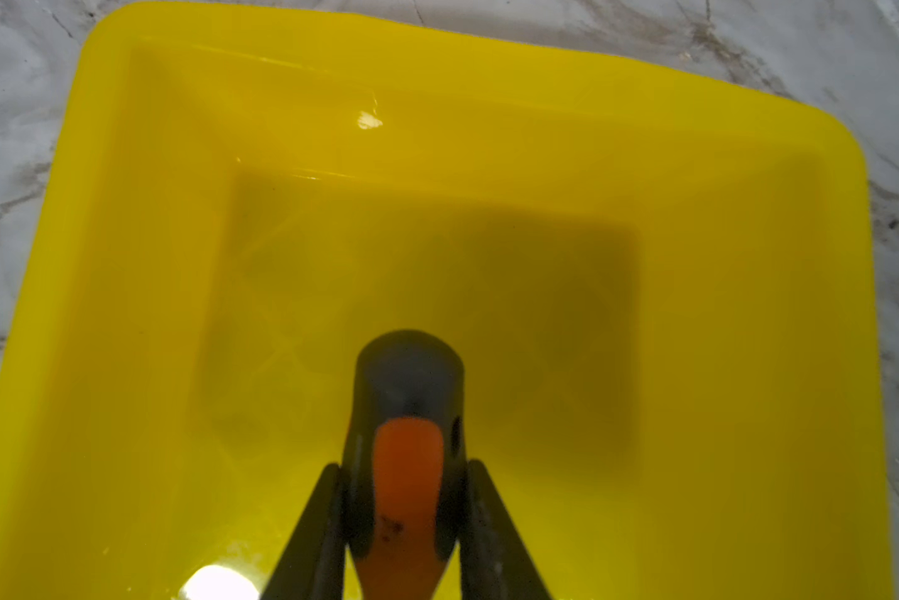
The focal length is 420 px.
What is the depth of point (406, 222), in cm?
15.9
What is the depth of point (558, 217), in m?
0.164
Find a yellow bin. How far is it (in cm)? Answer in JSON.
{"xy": [318, 181], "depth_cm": 15.8}
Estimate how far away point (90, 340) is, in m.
0.091
